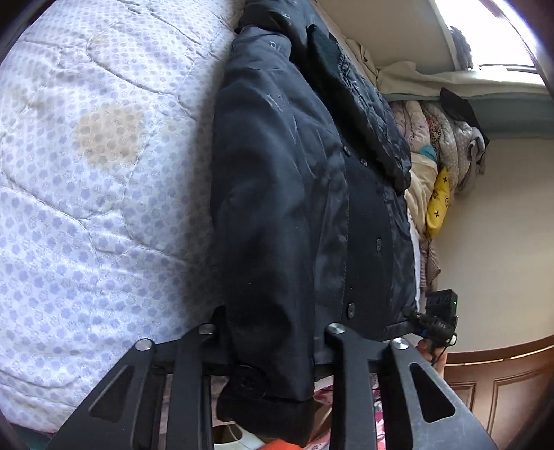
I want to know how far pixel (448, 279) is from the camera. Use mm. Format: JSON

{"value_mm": 818}

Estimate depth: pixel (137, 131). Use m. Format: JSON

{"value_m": 0.074}

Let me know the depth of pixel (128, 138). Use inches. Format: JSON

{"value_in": 2.8}

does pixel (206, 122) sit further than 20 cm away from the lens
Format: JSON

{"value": false}

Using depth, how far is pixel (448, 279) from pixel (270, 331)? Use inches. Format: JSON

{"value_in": 47.6}

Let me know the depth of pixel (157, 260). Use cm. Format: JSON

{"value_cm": 8.3}

